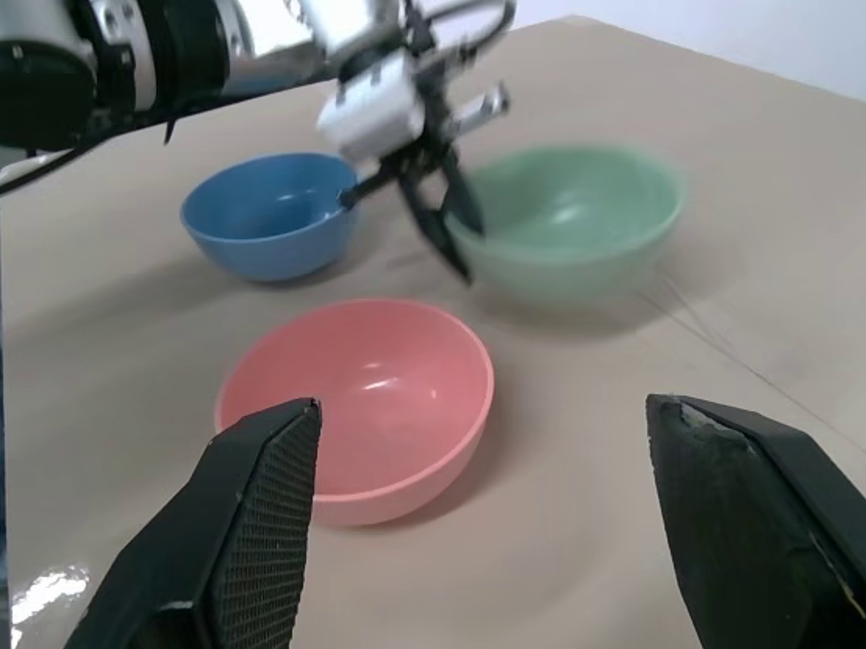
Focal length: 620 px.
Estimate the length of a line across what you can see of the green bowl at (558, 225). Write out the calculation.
True size ≈ 12.5 cm
Opposite edges: (449, 225), (672, 225)
Size in the image = 672 - 449 = 223 px
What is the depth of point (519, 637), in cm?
25.0
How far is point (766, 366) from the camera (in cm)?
35.2
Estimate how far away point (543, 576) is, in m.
0.27
